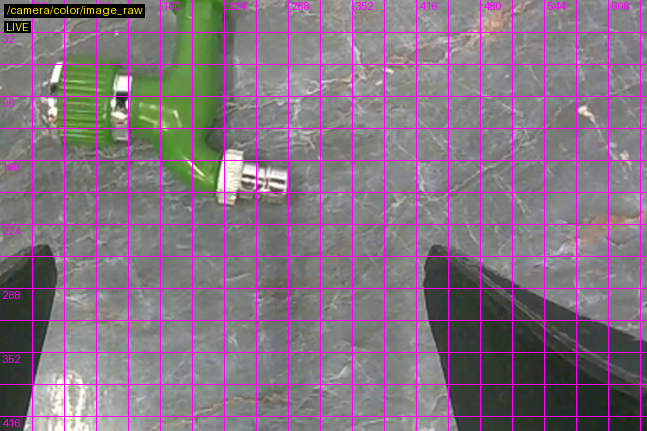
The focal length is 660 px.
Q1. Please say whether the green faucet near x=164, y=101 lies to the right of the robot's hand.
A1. nope

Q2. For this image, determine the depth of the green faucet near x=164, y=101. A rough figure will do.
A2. Roughly 11 inches.

